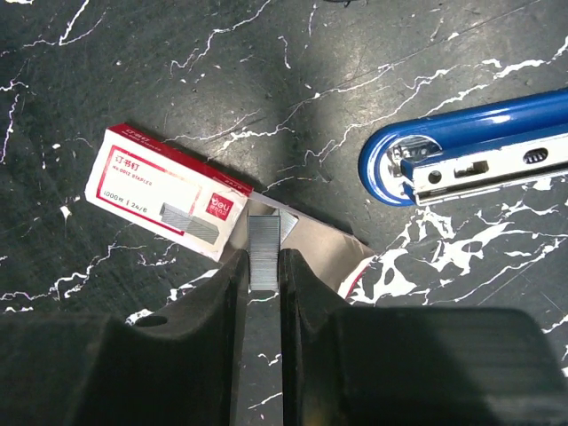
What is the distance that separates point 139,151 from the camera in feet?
0.493

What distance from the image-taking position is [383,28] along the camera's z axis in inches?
5.57

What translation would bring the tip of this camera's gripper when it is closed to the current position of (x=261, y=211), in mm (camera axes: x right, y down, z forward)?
(-3, -19, 13)

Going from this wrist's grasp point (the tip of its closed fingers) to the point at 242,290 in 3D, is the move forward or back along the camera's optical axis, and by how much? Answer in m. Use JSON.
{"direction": "back", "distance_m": 0.033}

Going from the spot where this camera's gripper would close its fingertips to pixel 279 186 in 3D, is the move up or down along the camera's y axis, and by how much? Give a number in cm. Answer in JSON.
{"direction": "up", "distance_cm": 3.1}

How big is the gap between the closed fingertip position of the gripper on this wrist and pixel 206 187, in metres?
0.040

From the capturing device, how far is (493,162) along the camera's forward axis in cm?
13.0

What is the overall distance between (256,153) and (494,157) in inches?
3.86

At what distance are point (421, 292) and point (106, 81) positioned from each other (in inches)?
7.26

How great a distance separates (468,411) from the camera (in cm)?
2.9

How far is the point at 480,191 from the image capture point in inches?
4.98

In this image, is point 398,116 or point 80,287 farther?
point 80,287

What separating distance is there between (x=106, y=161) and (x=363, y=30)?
12.2 centimetres

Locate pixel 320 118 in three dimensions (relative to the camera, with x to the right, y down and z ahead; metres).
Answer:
(0.016, -0.043, 0.155)

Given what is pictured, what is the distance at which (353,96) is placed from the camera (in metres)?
0.151

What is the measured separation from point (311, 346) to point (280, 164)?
12.5 centimetres

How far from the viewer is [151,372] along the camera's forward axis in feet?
0.132

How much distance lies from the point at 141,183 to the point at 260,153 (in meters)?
0.055

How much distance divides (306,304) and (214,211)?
85 millimetres

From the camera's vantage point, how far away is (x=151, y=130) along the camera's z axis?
0.162 meters

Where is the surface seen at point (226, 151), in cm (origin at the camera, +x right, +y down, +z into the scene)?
(-2.7, -3.0, 16.3)

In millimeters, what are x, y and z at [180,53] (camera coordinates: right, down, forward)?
(-45, -70, 150)

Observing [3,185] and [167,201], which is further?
[3,185]

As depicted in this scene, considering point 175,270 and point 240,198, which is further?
point 175,270

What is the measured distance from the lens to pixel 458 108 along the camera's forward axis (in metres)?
0.150
